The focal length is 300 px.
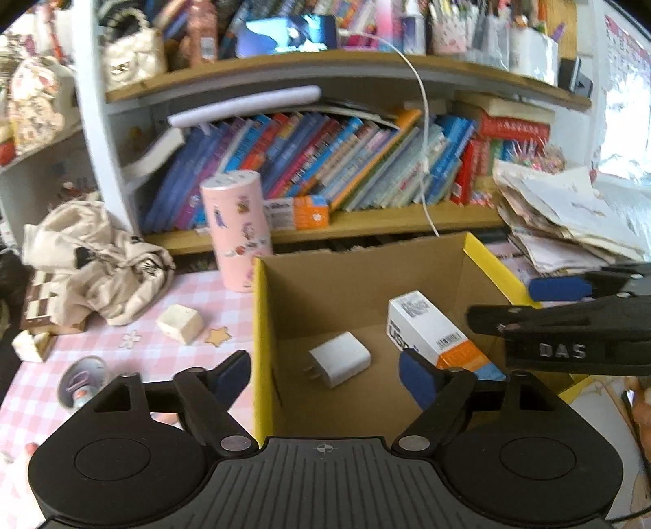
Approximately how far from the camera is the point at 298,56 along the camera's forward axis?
337 mm

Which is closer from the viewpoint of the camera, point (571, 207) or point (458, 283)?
point (458, 283)

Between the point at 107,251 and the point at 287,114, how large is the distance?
1.196 ft

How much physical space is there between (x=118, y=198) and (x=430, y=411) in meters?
0.510

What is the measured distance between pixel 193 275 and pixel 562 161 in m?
0.790

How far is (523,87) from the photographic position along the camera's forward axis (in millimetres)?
392

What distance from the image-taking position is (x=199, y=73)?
330mm

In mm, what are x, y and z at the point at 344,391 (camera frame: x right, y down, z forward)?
(18, 111, 293)

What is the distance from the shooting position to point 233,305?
1.361ft

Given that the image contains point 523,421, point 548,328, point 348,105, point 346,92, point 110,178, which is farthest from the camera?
point 346,92

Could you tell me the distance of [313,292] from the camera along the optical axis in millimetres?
321

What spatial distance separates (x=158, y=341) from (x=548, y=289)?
433mm

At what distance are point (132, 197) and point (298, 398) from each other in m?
0.433

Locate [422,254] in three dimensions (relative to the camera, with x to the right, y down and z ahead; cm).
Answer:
(10.4, -2.9, 31.9)

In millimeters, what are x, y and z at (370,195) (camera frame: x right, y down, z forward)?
(80, -158, 540)

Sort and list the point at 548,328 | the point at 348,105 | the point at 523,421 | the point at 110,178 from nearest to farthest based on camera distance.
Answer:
the point at 523,421 → the point at 548,328 → the point at 110,178 → the point at 348,105

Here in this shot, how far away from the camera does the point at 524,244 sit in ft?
1.364

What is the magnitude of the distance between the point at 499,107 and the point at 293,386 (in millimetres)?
599

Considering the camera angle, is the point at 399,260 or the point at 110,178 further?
the point at 110,178

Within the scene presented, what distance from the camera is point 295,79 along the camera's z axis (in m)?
0.461

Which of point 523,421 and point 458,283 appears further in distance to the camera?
point 458,283

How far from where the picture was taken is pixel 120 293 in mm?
389

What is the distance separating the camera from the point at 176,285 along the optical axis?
0.459 metres
